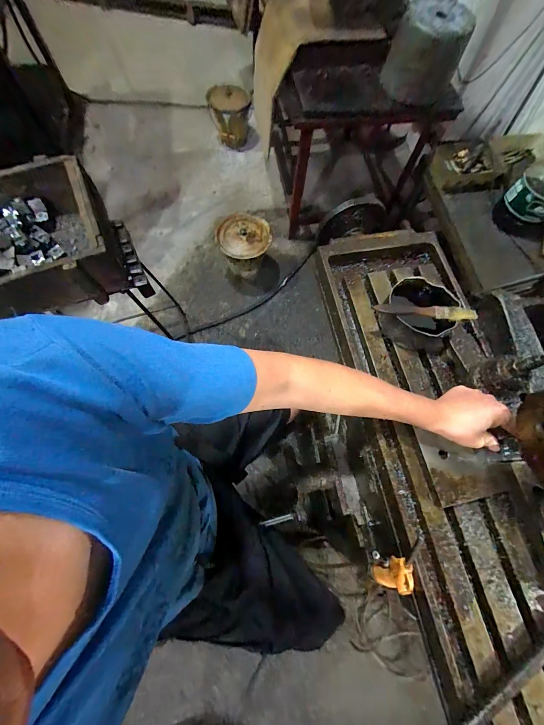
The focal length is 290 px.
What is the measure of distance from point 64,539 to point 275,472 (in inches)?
44.49

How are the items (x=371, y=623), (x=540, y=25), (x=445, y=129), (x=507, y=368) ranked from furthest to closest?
(x=445, y=129) → (x=540, y=25) → (x=371, y=623) → (x=507, y=368)

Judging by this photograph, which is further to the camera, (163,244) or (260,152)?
(260,152)

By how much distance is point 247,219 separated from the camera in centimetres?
137.9

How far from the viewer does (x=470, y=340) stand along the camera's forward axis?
45.9 cm

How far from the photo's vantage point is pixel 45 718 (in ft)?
0.544

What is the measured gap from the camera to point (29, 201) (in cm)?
66.6

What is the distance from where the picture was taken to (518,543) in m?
0.398

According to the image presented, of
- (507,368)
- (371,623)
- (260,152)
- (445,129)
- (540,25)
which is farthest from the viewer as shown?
(260,152)

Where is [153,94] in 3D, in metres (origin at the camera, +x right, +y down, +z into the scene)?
(-0.831, -1.880, 2.049)

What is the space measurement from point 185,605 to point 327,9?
2050mm

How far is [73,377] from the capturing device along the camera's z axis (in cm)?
19.2

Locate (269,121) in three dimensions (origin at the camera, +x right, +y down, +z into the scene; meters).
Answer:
(-0.013, -1.375, 1.667)

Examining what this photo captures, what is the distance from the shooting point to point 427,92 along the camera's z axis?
1.067 m

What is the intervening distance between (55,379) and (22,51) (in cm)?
238.3

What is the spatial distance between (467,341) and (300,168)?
1463 mm

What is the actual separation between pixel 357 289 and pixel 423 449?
28.3 cm

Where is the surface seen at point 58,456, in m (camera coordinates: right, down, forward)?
(-0.140, 0.061, 0.192)

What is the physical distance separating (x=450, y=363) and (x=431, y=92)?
1.188m

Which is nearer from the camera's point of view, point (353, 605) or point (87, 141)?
point (353, 605)

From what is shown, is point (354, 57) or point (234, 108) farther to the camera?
point (234, 108)

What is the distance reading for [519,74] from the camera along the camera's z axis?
1373 millimetres

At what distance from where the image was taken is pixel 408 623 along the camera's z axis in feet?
3.511
